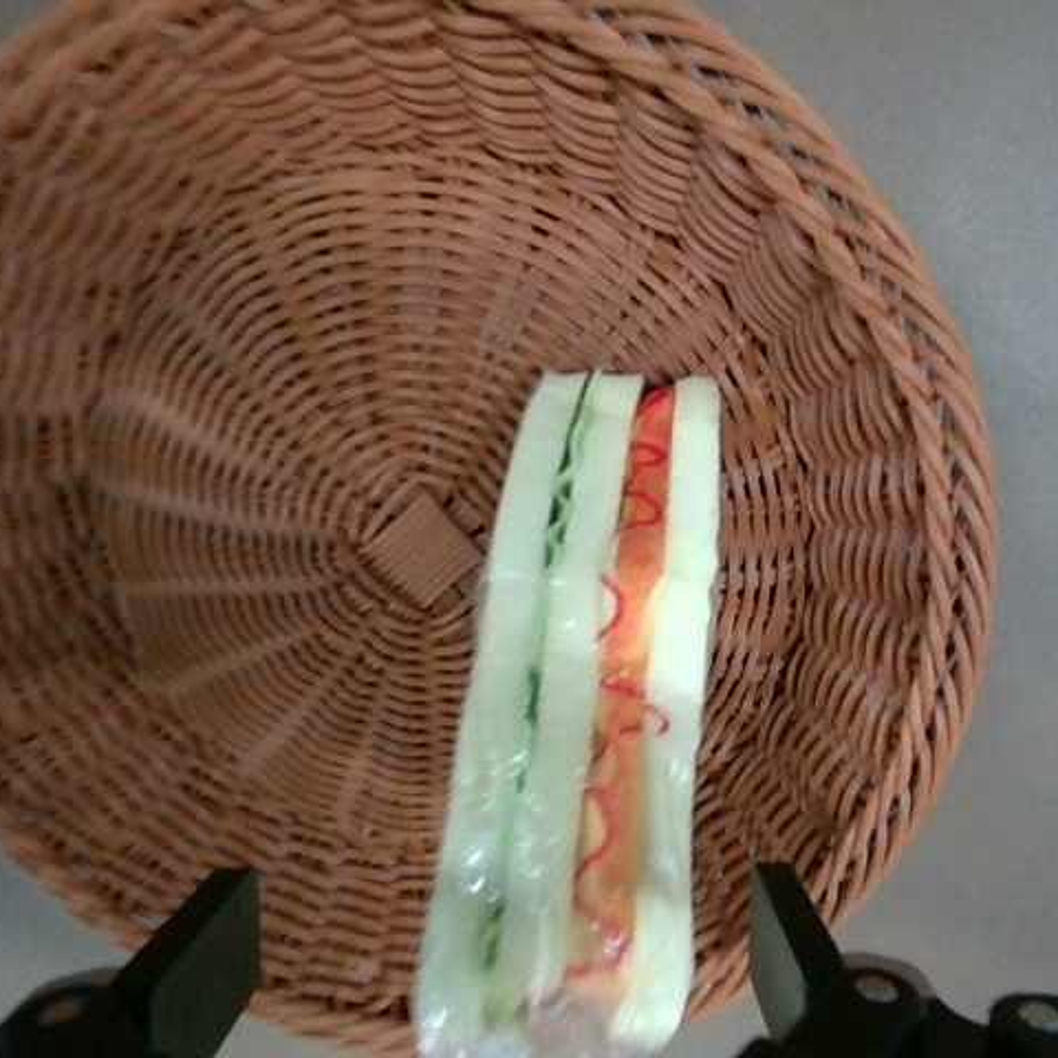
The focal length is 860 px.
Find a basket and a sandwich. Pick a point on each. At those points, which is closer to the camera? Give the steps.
Basket: at (203, 439), depth ≈ 24.6 cm
Sandwich: at (578, 728), depth ≈ 16.8 cm
Comparison: 16.8 < 24.6
Closer to the camera: sandwich
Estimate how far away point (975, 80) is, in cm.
21.8
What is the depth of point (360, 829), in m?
0.277
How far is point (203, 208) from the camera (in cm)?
22.8
